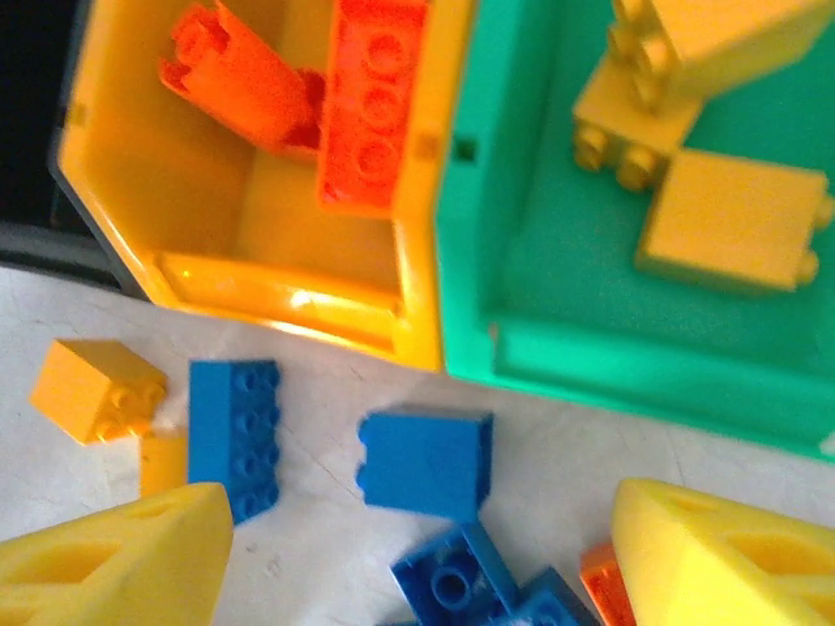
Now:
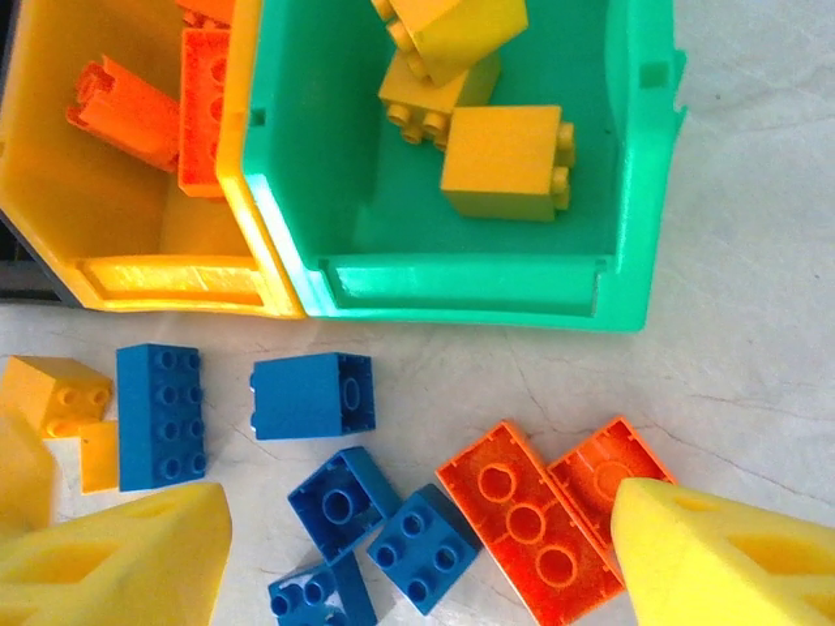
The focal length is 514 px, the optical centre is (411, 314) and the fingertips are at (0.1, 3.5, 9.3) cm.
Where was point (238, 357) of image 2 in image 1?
[325, 380]
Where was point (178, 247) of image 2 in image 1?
[260, 238]
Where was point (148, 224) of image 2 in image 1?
[228, 209]
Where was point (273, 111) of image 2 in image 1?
[488, 146]
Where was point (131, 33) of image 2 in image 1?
out of view
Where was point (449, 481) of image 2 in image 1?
[596, 594]
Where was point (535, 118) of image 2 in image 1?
[790, 184]
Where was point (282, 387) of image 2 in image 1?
[405, 447]
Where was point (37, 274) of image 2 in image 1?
[90, 251]
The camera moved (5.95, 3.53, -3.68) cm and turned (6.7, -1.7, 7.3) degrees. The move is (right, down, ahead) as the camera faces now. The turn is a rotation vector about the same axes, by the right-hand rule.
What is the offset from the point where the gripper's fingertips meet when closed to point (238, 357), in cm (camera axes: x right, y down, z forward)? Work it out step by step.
Match in image 1: (325, 380)
Lens distortion: small
With the camera's turn undone = (325, 380) rotated by (-6.7, 1.7, -7.3) degrees = (352, 451)
Shift in x = 352 − 238 = 114 px
Pixels from centre = 352 − 411 = -59 px
Depth = (focal length × move right − pixels from centre × move ahead) / shift = (514 × 5.95 − (-59) × (-3.68)) / 114 = (3058.3 − 217.12) / 114 = 2841.18 / 114 = 24.9 cm
Right of the camera = (x − centre x) × depth / focal length = (238 − 411) × 24.9 / 514 = -8.4 cm
Down from the camera = (y − centre y) × depth / focal length = (357 − 314) × 24.9 / 514 = 2.1 cm
Offset = (right, down, depth) − fingertips = (-8.4, 2.1, 24.9) − (0.1, 3.5, 9.3) = (-8.5, -1.4, 15.6) cm
Between the fingers? no
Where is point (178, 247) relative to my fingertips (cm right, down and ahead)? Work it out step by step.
Match in image 1: (260, 238)
Lens distortion: small
With the camera's turn undone = (260, 238) rotated by (-6.7, 1.7, -7.3) degrees = (273, 317)
Shift in x = 273 − 178 = 95 px
Pixels from centre = 273 − 411 = -138 px
Depth = (focal length × move right − pixels from centre × move ahead) / shift = (514 × 5.95 − (-138) × (-3.68)) / 95 = (3058.3 − 507.84) / 95 = 2550.46 / 95 = 26.8 cm
Right of the camera ≈ -12.3 cm
Down from the camera ≈ -3.6 cm
Offset = (right, down, depth) − fingertips = (-12.3, -3.6, 26.8) − (0.1, 3.5, 9.3) = (-12.4, -7.1, 17.5) cm
Between the fingers? no
